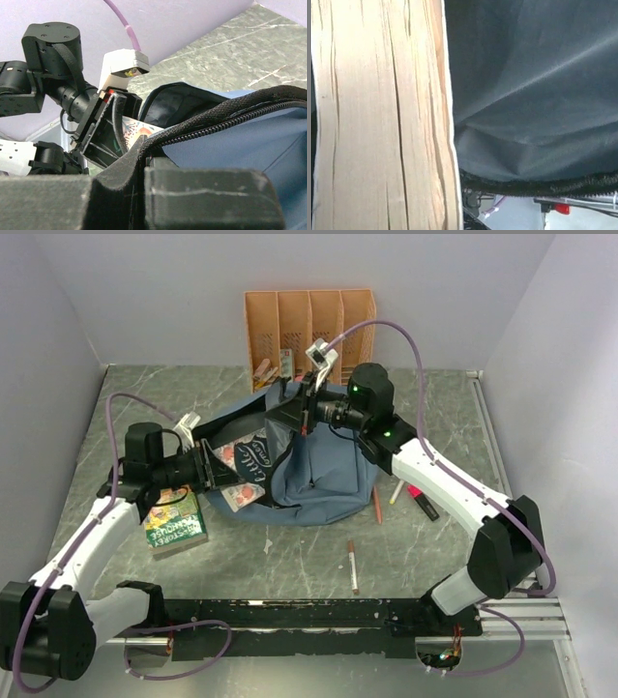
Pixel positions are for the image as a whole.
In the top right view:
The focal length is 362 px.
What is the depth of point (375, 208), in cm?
8.0
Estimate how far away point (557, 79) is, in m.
0.152
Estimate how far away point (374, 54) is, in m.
0.086
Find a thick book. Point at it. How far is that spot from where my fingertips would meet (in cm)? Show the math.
Where the fingertips would meet: at (399, 175), depth ≈ 14.9 cm
Thick book: at (383, 139), depth ≈ 8.3 cm
Ahead = object depth − fingertip depth = 8.3 − 14.9 = -6.6 cm
Right of the fingertips ≈ -0.1 cm
Down from the fingertips ≈ -1.6 cm
Total distance = √(ahead² + right² + down²) = √((-6.6)² + (-0.1)² + (-1.6)²) = 6.8 cm
